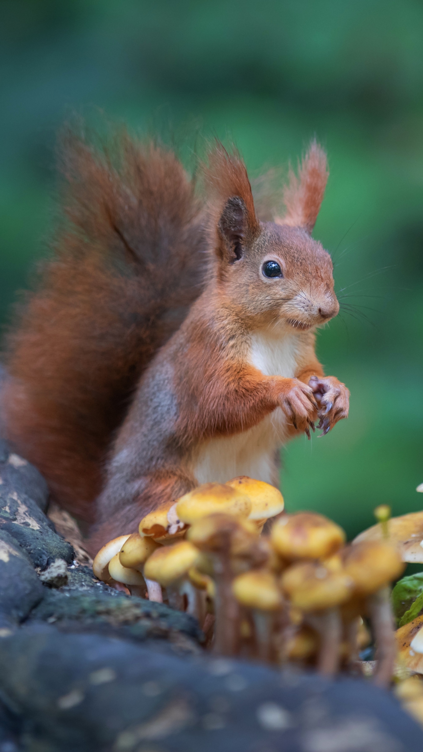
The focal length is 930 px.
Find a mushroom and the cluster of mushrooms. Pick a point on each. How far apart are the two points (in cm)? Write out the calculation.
Mushroom: pixel (375, 594), depth ≈ 35.3 cm
Cluster of mushrooms: pixel (262, 577), depth ≈ 34.5 cm
Difference across the image ≈ 4.4 cm
Depth difference = 35.3 - 34.5 = 0.8 cm
Total distance = √(difference across the image² + depth difference²) = √(4.4² + 0.8²) = 4.5 cm
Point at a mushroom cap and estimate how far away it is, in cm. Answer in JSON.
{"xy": [212, 502], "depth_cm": 40.4}
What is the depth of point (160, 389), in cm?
60.4
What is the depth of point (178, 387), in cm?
59.1
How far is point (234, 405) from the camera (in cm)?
55.5
